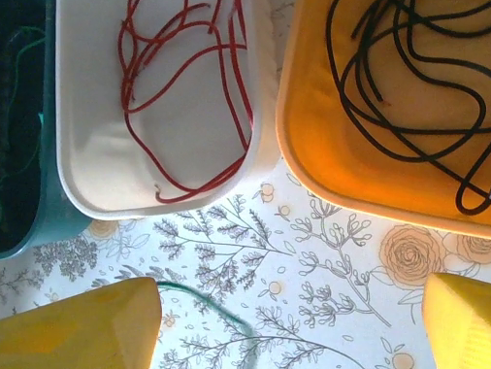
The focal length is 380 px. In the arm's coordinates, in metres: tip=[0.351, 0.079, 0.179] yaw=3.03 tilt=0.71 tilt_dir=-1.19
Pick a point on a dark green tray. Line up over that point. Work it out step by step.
Dark green tray: pixel (47, 112)
Spot straight below the gripper: (385, 245)
Error right in the picture ~ -0.225 m
Error up in the picture ~ 0.097 m
Picture right, in the arm's axes = (cos(yaw), sin(yaw)) = (cos(3.03), sin(3.03)) = (-0.994, 0.111)
Picture up, in the arm's axes = (-sin(yaw), cos(yaw)) = (-0.111, -0.994)
Move = error right * picture right + error up * picture up = -0.225 * (-0.994, 0.111) + 0.097 * (-0.111, -0.994) = (0.213, -0.121) m
New position = tip + move = (0.351, 0.079) + (0.213, -0.121) = (0.564, -0.042) m
Distance to move = sqrt(0.213**2 + (-0.121)**2) = 0.245 m
Lined up already (within 0.02 m)? 0.245 >= 0.02, so no
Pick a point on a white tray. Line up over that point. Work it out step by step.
White tray: pixel (81, 180)
Spot straight below the gripper: (385, 245)
Error right in the picture ~ -0.201 m
Error up in the picture ~ 0.047 m
Picture right, in the arm's axes = (cos(yaw), sin(yaw)) = (cos(3.03), sin(3.03)) = (-0.994, 0.111)
Picture up, in the arm's axes = (-sin(yaw), cos(yaw)) = (-0.111, -0.994)
Move = error right * picture right + error up * picture up = -0.201 * (-0.994, 0.111) + 0.047 * (-0.111, -0.994) = (0.195, -0.069) m
New position = tip + move = (0.351, 0.079) + (0.195, -0.069) = (0.546, 0.010) m
Distance to move = sqrt(0.195**2 + (-0.069)**2) = 0.207 m
Lined up already (within 0.02 m)? 0.207 >= 0.02, so no
